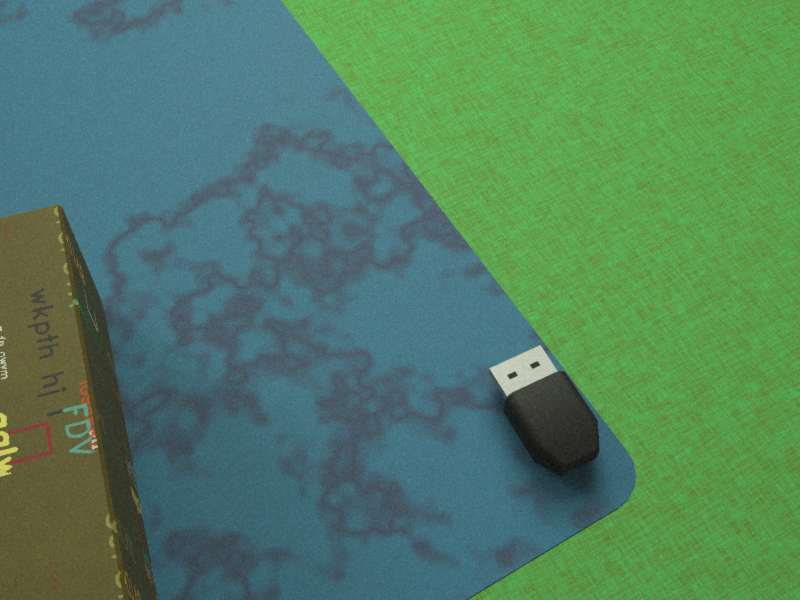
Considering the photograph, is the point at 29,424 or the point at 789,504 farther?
the point at 789,504

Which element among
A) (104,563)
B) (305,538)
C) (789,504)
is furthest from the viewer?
(789,504)

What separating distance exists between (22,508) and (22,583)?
0.01 metres

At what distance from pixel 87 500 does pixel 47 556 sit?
12mm

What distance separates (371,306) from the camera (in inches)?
11.03

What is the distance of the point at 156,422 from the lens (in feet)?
0.86

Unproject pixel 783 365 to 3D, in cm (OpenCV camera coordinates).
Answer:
(38.9, 6.6, 112.8)

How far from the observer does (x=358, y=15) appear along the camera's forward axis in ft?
4.55

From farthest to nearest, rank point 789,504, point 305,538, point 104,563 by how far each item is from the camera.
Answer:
point 789,504, point 305,538, point 104,563

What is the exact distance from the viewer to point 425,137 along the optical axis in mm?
1284

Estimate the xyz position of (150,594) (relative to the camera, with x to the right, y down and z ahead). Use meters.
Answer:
(-0.051, 0.061, 0.229)

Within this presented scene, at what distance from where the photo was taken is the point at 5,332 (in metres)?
0.23

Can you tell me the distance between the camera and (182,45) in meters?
0.33

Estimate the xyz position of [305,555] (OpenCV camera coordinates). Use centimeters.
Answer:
(-2.1, 5.6, 24.6)

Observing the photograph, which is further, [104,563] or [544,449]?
[544,449]

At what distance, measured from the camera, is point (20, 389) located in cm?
21.8

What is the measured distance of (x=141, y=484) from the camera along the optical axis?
25.4 cm

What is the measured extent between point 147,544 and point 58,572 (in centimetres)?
4.7

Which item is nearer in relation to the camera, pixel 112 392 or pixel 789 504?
pixel 112 392

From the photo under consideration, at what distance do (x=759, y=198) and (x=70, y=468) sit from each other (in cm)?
113.9

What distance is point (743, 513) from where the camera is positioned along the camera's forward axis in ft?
3.42

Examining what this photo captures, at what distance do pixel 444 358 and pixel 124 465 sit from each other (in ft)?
0.26

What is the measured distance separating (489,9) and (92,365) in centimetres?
123.9
